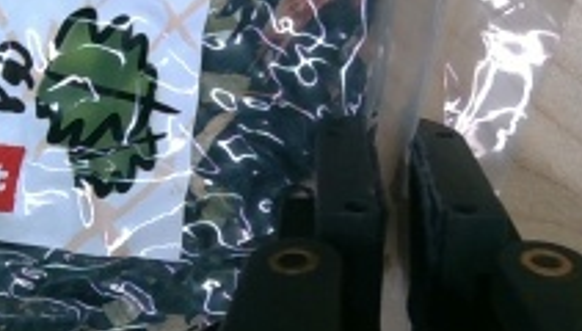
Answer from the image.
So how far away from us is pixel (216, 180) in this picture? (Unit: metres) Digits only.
0.095
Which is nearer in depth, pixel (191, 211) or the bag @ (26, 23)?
pixel (191, 211)
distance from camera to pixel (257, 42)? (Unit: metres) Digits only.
0.095
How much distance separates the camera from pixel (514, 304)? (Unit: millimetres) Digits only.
63
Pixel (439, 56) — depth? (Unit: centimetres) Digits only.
10.0
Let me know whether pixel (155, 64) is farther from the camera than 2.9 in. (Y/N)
Y
